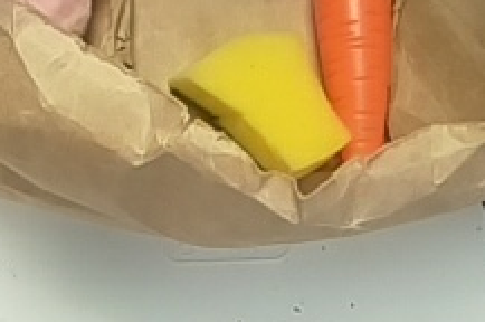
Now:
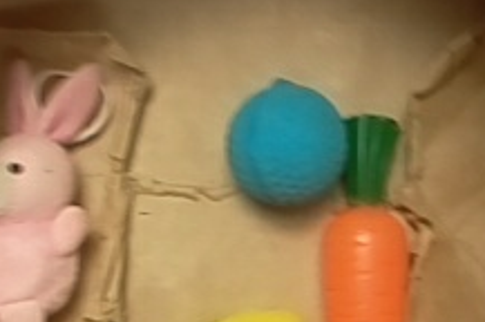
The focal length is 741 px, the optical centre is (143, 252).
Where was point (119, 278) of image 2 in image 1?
[128, 22]
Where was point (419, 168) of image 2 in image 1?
out of view
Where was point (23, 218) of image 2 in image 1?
out of view
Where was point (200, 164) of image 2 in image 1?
out of view
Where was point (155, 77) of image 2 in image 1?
out of view
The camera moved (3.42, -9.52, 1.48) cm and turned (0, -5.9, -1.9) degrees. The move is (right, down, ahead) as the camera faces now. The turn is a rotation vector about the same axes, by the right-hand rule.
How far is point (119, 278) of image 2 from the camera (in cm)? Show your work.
In image 1: (128, 22)
Lens distortion: small
With the camera's turn undone = (128, 22) rotated by (0, 5.9, 1.9) degrees = (212, 22)
Parallax in y = 22 - 278 = -256 px
Pixels from centre = 22 - 252 = -230 px
Depth = (focal length · move down - pixels from centre · move ahead) / parallax = (741 · (-9.52) - (-230) · 1.48) / (-256) = (-7054.32 - (-340.4)) / (-256) = -6713.92 / (-256) = 26.2 cm
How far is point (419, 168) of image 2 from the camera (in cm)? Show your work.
In image 1: out of view, so can't triangulate
Estimated depth ≈ 25.3 cm
